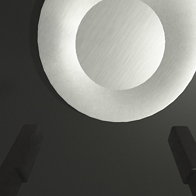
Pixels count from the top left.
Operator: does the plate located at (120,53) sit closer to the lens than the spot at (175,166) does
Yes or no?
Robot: Yes.
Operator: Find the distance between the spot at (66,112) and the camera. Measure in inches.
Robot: ~11.2in.
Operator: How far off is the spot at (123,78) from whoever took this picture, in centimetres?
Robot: ~25.9cm.
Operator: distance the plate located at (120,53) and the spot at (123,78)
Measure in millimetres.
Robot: ~37mm.
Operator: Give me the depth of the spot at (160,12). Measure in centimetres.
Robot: ~22.8cm.
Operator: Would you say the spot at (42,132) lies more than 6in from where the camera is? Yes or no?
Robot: Yes.
